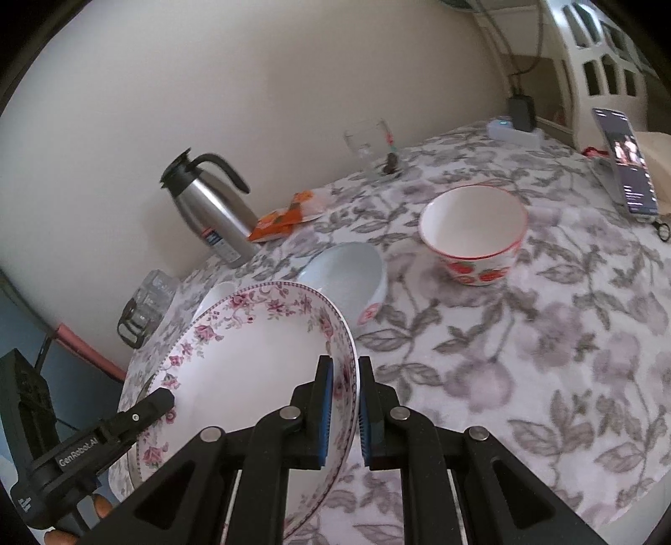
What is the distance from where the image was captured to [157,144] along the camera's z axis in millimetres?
451

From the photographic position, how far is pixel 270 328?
7.15 inches

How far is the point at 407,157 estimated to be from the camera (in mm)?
474

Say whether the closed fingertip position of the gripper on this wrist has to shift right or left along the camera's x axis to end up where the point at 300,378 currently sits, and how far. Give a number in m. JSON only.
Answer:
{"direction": "left", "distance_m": 0.026}

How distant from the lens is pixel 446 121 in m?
0.48

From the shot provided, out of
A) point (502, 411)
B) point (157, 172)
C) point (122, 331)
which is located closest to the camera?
point (502, 411)

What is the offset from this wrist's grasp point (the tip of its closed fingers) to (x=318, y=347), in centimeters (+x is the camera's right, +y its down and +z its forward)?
(-1.5, -0.5, 2.4)

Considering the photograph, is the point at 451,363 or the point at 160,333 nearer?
the point at 451,363

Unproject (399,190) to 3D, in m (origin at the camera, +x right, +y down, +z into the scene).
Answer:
(0.100, -0.180, 0.409)

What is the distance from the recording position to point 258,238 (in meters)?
0.51

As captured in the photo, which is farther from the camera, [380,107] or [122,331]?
[122,331]

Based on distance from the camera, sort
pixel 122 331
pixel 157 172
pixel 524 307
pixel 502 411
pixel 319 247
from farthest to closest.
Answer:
pixel 122 331 → pixel 157 172 → pixel 319 247 → pixel 524 307 → pixel 502 411

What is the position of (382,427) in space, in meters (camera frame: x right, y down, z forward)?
(0.013, 0.041, 0.072)

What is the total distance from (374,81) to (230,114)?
0.33 meters

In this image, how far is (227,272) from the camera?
0.56 meters

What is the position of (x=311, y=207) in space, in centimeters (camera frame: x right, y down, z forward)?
(-5.4, -16.6, 46.7)

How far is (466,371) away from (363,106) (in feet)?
1.84

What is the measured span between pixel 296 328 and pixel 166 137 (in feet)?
2.12

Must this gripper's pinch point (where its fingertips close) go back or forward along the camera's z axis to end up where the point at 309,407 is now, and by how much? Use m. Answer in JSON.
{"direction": "back", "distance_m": 0.044}

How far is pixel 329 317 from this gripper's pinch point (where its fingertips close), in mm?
29

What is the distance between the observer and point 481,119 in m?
0.47

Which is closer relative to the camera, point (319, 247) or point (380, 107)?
point (319, 247)

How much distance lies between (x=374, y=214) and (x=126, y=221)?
75.7 cm

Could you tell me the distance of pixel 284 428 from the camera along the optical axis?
0.07 metres

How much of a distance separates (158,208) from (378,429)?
796mm

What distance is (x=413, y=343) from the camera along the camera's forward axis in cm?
24.7

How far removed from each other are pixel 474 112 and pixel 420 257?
49.1cm
